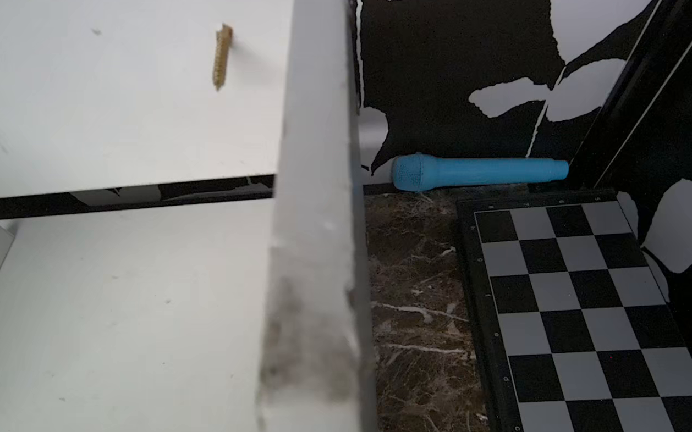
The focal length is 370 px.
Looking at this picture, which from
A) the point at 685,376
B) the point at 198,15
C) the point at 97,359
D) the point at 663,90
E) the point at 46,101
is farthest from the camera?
the point at 663,90

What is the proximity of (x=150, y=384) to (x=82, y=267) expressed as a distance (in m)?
0.075

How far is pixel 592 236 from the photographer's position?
398 millimetres

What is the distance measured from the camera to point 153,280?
0.581 ft

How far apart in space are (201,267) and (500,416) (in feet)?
0.930

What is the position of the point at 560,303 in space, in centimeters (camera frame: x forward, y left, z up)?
(36.2, -21.2, -8.2)

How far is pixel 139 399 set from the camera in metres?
0.147

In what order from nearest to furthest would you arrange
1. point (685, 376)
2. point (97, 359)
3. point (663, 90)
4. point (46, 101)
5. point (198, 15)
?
point (198, 15) → point (46, 101) → point (97, 359) → point (685, 376) → point (663, 90)

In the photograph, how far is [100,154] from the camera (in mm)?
149

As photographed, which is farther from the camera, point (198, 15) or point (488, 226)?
point (488, 226)

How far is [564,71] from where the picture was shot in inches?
15.97

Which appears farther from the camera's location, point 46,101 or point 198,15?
point 46,101

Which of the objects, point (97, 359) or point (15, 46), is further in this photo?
point (97, 359)

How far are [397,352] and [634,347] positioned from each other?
0.219 metres

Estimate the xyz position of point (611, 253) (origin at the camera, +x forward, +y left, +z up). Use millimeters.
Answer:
(386, -277, -38)

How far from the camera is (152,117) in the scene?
137 millimetres

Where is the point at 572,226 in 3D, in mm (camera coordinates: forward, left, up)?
(408, -248, -12)

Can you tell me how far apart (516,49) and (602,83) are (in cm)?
11.3

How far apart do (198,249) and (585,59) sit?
416 millimetres

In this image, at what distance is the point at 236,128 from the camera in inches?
5.55

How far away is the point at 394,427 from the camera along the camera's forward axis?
0.350m

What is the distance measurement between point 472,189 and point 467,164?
0.111 ft

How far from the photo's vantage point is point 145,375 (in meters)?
0.152
